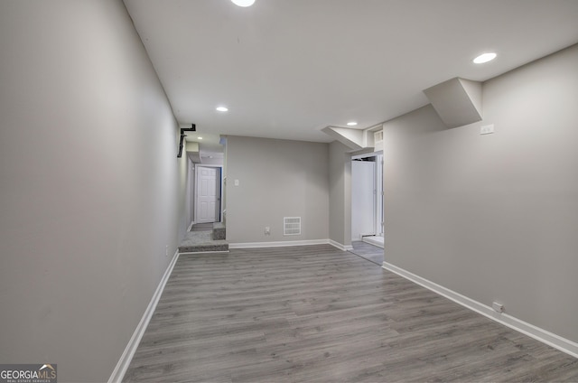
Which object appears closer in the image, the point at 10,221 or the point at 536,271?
the point at 10,221

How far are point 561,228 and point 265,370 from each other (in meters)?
2.59

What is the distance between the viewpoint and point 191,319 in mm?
2285

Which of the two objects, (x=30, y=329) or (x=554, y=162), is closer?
(x=30, y=329)

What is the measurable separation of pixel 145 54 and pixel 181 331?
243cm

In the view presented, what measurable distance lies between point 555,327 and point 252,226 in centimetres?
445

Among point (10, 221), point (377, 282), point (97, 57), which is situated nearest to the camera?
point (10, 221)

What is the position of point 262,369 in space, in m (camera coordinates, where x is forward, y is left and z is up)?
(1.64, 0.19, -1.25)

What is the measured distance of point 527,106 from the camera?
6.92 feet

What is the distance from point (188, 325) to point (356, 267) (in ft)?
8.80

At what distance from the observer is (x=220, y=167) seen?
9078 mm

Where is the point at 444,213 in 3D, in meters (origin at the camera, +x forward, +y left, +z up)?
(2.87, -1.92, -0.27)

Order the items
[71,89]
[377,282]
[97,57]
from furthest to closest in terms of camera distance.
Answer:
[377,282], [97,57], [71,89]

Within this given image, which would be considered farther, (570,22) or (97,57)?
(570,22)

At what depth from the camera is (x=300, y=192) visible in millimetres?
5523

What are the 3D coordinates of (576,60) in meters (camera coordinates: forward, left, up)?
(1.81, -2.24, 1.01)

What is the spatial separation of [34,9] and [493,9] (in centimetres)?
231

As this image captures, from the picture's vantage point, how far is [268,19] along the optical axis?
62.7 inches

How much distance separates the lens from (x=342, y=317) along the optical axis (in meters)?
2.34

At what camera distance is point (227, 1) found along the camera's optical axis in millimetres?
1439

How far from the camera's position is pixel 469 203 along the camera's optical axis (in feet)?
8.51

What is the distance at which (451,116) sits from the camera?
267 centimetres

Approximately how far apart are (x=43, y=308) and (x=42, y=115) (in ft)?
2.19
